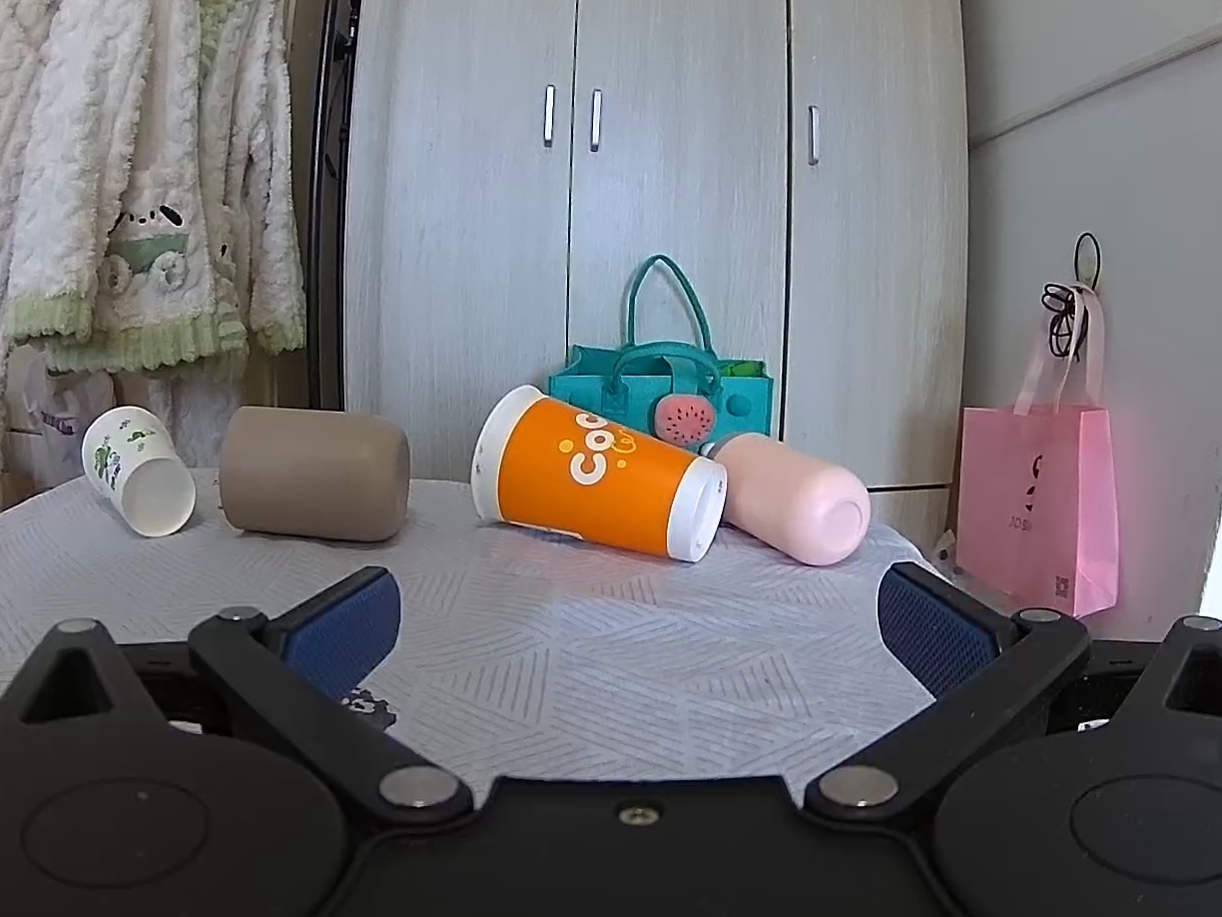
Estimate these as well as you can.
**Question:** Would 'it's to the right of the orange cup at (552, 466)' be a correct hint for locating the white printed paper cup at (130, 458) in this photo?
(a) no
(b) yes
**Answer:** (a) no

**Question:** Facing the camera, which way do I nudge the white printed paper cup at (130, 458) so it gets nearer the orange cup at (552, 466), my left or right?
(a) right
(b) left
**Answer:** (b) left

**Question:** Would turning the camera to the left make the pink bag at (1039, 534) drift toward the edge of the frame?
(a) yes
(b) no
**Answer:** (a) yes

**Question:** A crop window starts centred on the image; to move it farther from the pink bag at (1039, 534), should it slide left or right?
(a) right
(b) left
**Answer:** (b) left

